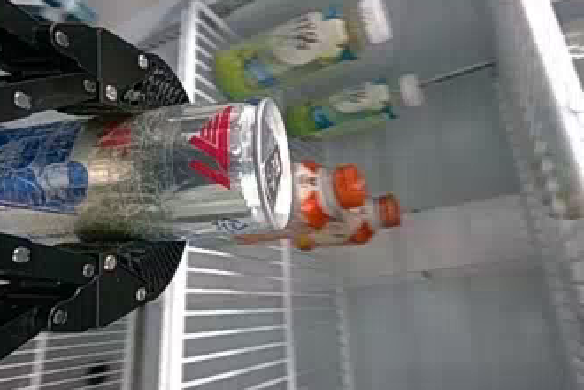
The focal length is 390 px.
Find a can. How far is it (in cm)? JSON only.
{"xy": [174, 172], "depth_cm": 14.2}
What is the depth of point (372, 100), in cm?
46.8
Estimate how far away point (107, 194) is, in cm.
14.6
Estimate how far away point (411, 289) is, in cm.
54.8
